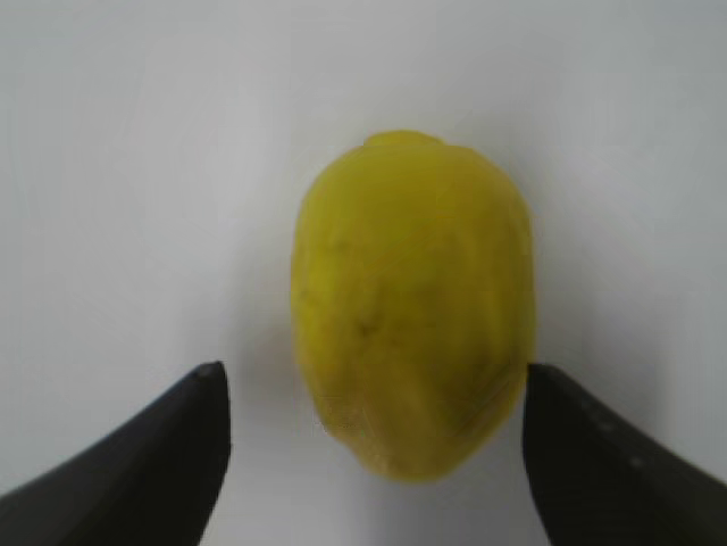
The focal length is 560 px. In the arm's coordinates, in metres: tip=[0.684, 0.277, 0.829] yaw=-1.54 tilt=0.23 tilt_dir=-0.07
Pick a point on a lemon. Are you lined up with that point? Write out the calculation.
Lemon: at (411, 306)
Going straight down, the gripper lands at: (377, 408)
Gap right in the image ~ 0.006 m
Gap up in the image ~ 0.026 m
Image right, in the arm's axes = (cos(yaw), sin(yaw)) = (cos(-1.54), sin(-1.54)) = (0.031, -1.000)
Image up, in the arm's axes = (-sin(yaw), cos(yaw)) = (1.000, 0.031)
Move = gap right * image right + gap up * image up = 0.006 * (0.031, -1.000) + 0.026 * (1.000, 0.031) = (0.026, -0.005) m
Target = tip + move = (0.684, 0.277) + (0.026, -0.005) = (0.710, 0.272) m
Length of the move = sqrt(0.026**2 + (-0.005)**2) = 0.026 m
Lined up (within 0.02 m)? 0.026 >= 0.02, so no
